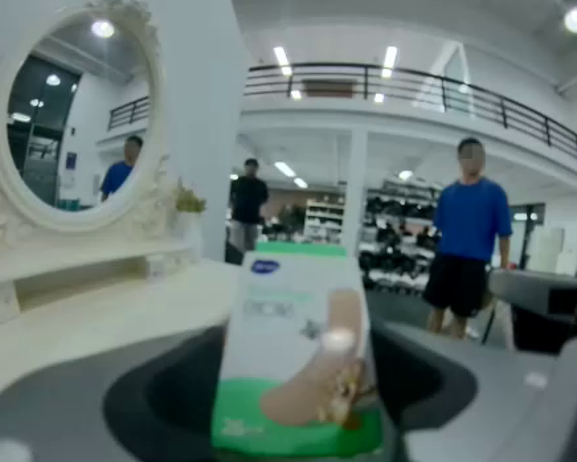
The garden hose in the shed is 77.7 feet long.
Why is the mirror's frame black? It isn't black; it's white.
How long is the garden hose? The garden hose is 77.7 feet long.
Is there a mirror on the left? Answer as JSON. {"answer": true}
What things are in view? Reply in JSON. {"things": ["oval mirror", "green and white box", "white table", "small plant", "two people", "railing", "pillar", "shelves", "ceiling lights"]}
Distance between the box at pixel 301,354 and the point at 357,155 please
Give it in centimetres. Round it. 293
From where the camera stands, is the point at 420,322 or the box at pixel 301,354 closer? box at pixel 301,354
